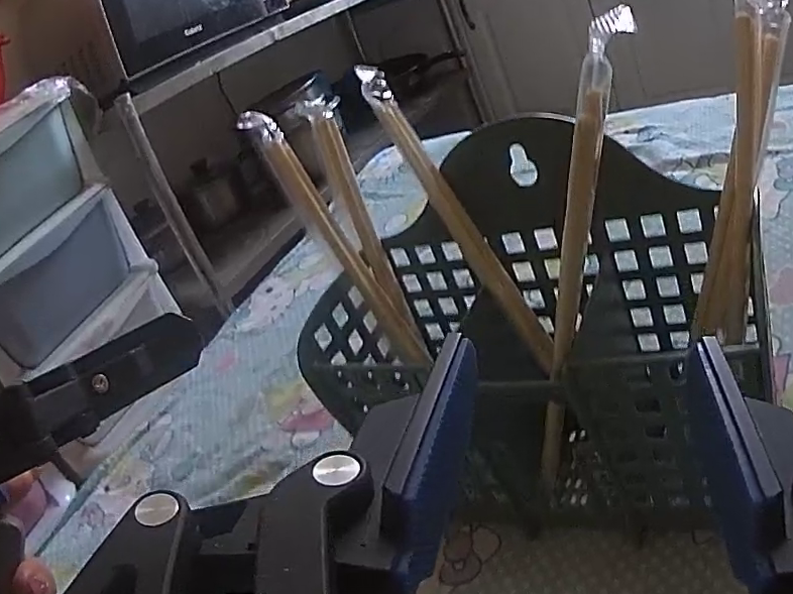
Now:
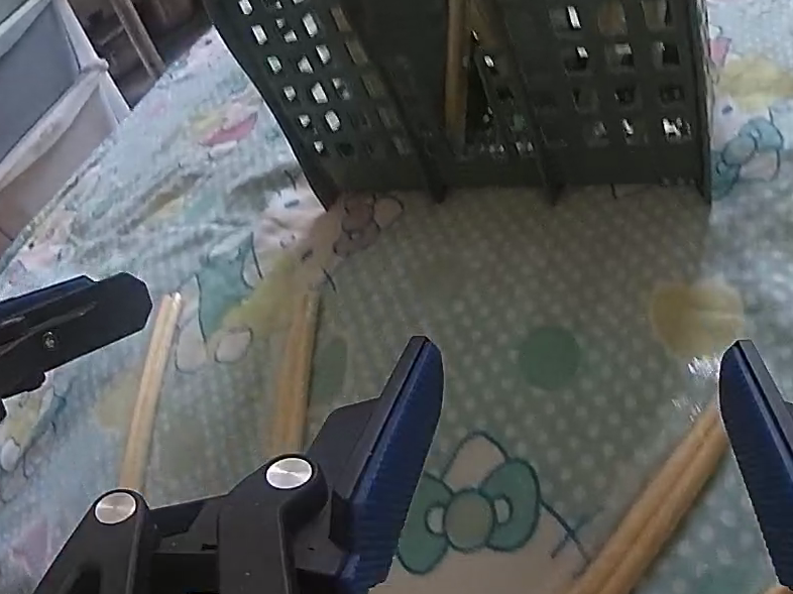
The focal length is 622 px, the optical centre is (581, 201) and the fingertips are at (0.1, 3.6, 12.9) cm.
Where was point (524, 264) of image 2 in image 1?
out of view
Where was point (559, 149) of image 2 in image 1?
[646, 507]
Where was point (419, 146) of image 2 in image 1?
[515, 498]
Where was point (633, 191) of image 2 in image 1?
[710, 536]
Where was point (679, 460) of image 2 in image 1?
out of view
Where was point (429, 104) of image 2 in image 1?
[523, 469]
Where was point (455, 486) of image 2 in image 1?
out of view
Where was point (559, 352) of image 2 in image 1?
out of view
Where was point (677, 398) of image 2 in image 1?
out of view
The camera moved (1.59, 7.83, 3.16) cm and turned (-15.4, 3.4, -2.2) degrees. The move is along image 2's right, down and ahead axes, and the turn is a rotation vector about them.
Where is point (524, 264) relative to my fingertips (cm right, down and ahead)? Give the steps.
Match in image 1: out of view, so can't triangulate
Estimated depth ~ 20.8 cm
Right of the camera = (x - centre x) * depth / focal length = (524 - 581) * 20.8 / 622 = -1.9 cm
Down from the camera = (y - centre y) * depth / focal length = (264 - 201) * 20.8 / 622 = 2.1 cm
Offset = (right, down, depth) - fingertips = (-1.9, 2.1, 20.8) - (0.1, 3.6, 12.9) = (-2.0, -1.5, 7.9) cm
Between the fingers? no
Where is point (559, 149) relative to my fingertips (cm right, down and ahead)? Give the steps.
Match in image 1: (646, 507)
Lens distortion: too large to triangulate
Estimated depth ~ 22.1 cm
Right of the camera = (x - centre x) * depth / focal length = (559 - 581) * 22.1 / 622 = -0.8 cm
Down from the camera = (y - centre y) * depth / focal length = (149 - 201) * 22.1 / 622 = -1.8 cm
Offset = (right, down, depth) - fingertips = (-0.8, -1.8, 22.1) - (0.1, 3.6, 12.9) = (-0.9, -5.4, 9.2) cm
Between the fingers? no
